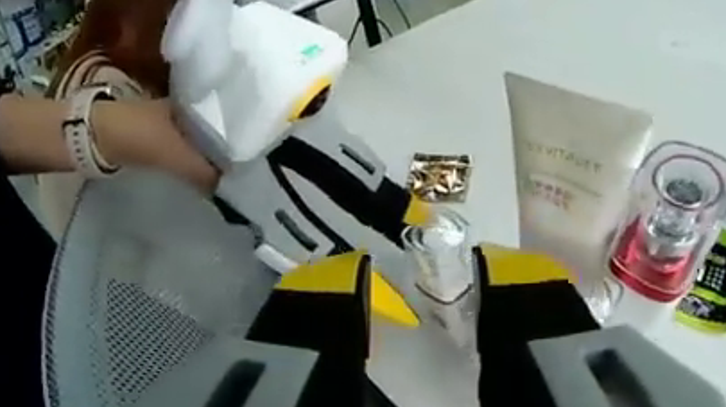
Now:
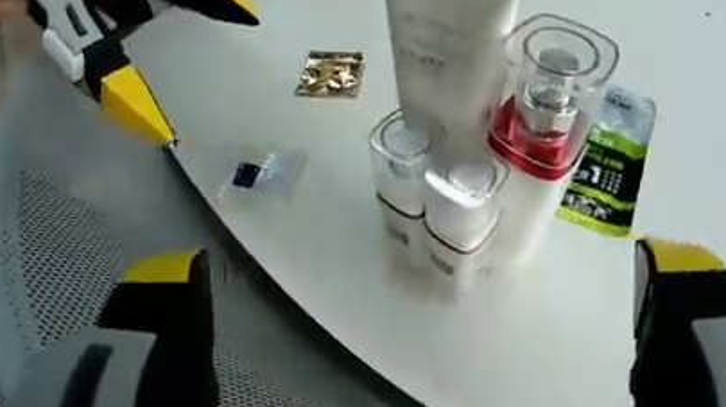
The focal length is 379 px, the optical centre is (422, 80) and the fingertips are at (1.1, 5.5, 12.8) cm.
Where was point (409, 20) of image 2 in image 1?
[536, 150]
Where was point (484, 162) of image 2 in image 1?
[602, 282]
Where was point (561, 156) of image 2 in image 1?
[678, 280]
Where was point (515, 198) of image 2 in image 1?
[630, 316]
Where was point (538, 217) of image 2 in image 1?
[649, 330]
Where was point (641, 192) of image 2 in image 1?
out of view
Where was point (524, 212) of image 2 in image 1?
[637, 328]
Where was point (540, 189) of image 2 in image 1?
[654, 309]
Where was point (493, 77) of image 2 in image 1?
[618, 205]
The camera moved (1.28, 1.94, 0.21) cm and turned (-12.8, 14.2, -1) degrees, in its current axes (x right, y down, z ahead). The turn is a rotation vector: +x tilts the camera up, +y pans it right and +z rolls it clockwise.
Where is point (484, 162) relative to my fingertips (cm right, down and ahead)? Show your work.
Match in image 1: (602, 282)
Lens distortion: too large to triangulate
Depth by eye ~ 14.6 cm
Right of the camera = (x - centre x) * depth / focal length = (484 - 422) * 14.6 / 379 = 2.4 cm
Down from the camera = (y - centre y) * depth / focal length = (162 - 80) * 14.6 / 379 = 3.2 cm
Offset = (right, down, depth) - fingertips = (2.4, 3.2, 14.6) - (1.1, 5.5, 12.8) = (1.3, -2.3, 1.8) cm
If I closed now, would that point be between the fingertips? no
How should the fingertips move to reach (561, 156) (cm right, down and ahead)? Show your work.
Match in image 1: (678, 280)
Lens distortion: too large to triangulate
Depth by eye ~ 13.7 cm
Right of the camera ~ 5.4 cm
Down from the camera ~ 2.9 cm
Offset = (right, down, depth) - fingertips = (5.4, 2.9, 13.7) - (1.1, 5.5, 12.8) = (4.3, -2.6, 0.9) cm
If I closed now, would that point be between the fingertips? no
